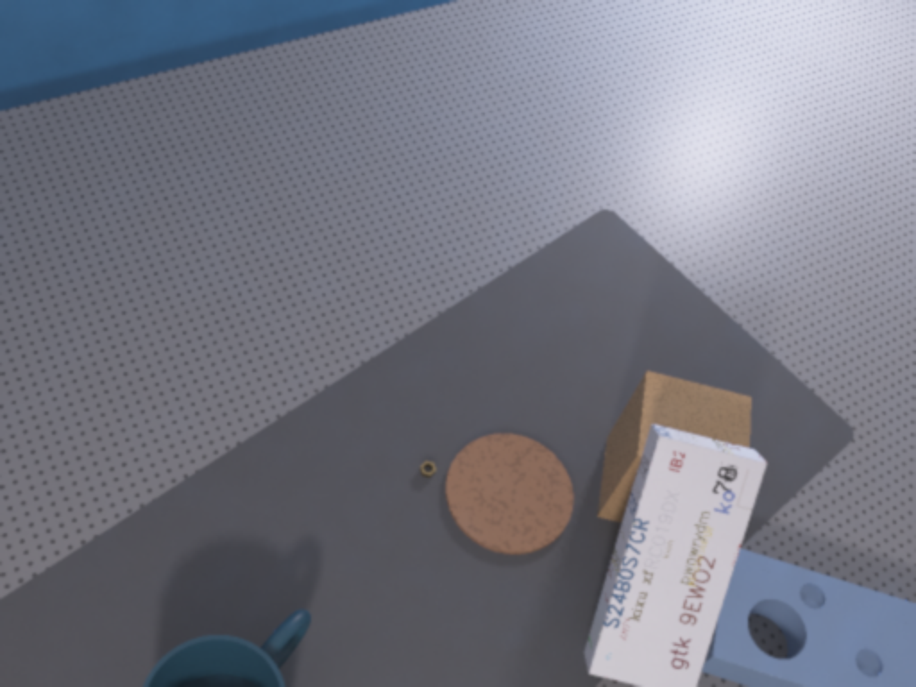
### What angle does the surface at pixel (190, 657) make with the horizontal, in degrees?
89

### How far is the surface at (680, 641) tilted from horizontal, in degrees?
44

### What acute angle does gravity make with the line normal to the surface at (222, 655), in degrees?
89

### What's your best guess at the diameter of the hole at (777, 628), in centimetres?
4

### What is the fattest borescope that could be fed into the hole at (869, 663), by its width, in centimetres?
2

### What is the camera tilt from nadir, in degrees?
34

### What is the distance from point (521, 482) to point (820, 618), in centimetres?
21

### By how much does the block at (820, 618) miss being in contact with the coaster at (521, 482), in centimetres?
10

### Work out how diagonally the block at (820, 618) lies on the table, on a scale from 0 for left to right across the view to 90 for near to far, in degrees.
15

